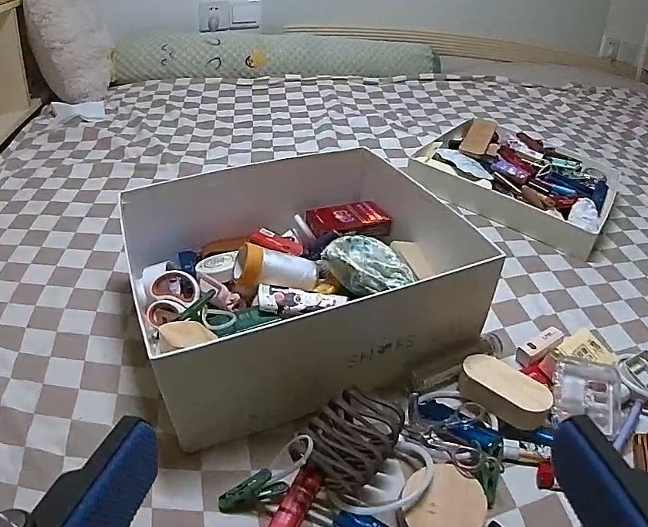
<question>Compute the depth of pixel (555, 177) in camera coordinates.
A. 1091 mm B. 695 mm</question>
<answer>B. 695 mm</answer>
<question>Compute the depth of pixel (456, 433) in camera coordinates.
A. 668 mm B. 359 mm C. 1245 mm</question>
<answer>B. 359 mm</answer>
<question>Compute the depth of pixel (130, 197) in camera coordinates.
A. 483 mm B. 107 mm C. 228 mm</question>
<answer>A. 483 mm</answer>
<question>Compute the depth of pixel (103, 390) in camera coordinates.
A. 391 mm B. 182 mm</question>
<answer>A. 391 mm</answer>
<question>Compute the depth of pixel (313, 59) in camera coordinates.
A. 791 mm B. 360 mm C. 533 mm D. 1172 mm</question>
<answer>D. 1172 mm</answer>
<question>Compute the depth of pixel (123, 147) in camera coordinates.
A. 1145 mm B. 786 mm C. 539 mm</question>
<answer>B. 786 mm</answer>
